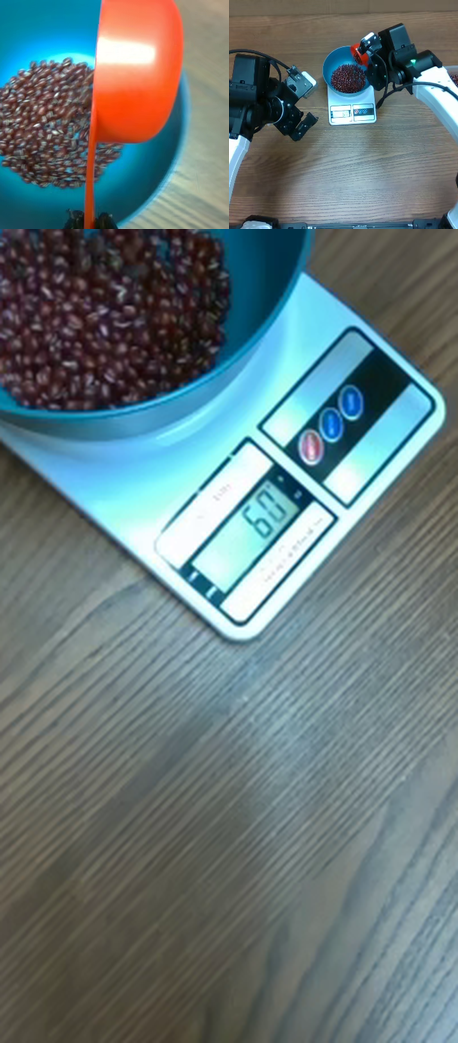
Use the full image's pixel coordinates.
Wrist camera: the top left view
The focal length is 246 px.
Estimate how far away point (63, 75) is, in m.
0.210
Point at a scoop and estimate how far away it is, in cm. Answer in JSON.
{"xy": [136, 75], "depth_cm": 9.1}
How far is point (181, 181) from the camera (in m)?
0.243
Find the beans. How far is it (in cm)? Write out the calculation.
Location: (47, 128)
Opposite edges: (33, 183), (43, 60)
Size in pixels = √((43 - 33)² + (183 - 60)²) = 123 px
Physical size ≈ 10.6 cm
Distance from the camera = focal length × physical size / size in pixels = 246 × 10.6 / 123 = 21.2 cm
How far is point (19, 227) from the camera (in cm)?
14.8
